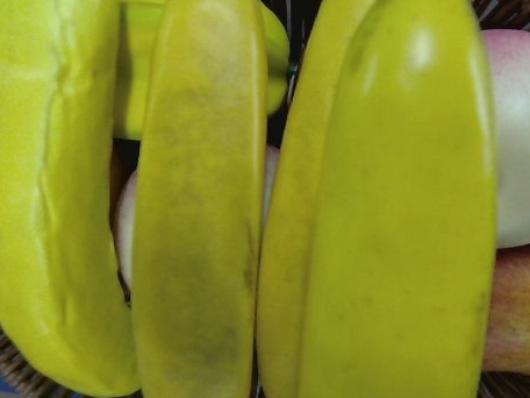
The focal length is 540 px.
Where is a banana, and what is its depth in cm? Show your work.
Pixel: (403, 249)
Edges: (316, 210), (494, 226)
Apparent size = sqrt((494 - 316)^2 + (226 - 210)^2) = 179 px
True size ≈ 3.7 cm
Distance from the camera = focal length * true size / apparent size = 540 * 3.7 / 179 = 11.2 cm
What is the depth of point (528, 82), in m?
0.178
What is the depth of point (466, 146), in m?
0.105
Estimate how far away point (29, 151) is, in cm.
15.5
